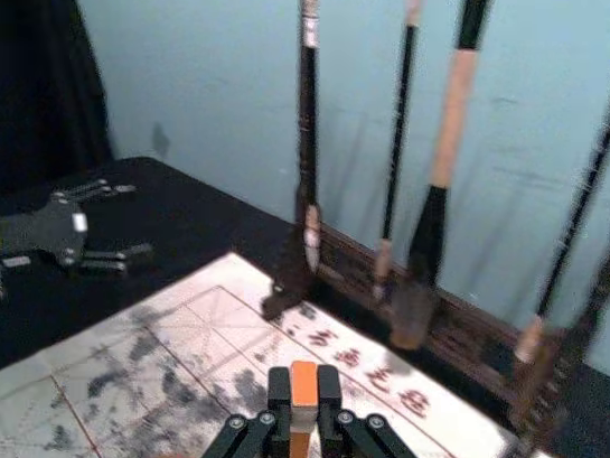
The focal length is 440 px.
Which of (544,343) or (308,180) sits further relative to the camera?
(308,180)

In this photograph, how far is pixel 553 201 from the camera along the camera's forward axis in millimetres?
378

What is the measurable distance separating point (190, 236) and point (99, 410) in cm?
28.1

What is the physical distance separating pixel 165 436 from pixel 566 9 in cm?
44.3

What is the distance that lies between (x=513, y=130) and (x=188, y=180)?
0.537 metres

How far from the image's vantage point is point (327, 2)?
1.502ft

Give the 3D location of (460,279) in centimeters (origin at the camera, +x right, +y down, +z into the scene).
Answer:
(16.3, 5.3, 47.0)

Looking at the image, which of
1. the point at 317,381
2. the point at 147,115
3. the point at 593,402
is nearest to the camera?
the point at 317,381

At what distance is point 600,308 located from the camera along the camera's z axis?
25.0cm

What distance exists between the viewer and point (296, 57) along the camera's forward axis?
1.680 feet

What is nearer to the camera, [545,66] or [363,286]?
[545,66]

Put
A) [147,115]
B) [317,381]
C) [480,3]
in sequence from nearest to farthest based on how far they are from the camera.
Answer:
[317,381]
[480,3]
[147,115]

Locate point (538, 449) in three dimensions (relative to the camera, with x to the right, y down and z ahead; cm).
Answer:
(16.1, 15.2, 30.7)

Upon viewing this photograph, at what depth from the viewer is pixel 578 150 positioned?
353 mm

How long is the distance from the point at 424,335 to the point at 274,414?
0.828 ft

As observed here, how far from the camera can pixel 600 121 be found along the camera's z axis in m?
0.337

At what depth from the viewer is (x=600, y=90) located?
330mm

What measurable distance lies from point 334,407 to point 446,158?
0.594ft

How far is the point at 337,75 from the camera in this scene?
48.3 centimetres

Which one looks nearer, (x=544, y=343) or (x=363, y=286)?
(x=544, y=343)

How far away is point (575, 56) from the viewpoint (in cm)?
33.2

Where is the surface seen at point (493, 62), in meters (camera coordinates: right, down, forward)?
(0.154, -0.137, 0.371)

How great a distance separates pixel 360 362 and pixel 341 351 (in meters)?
0.022
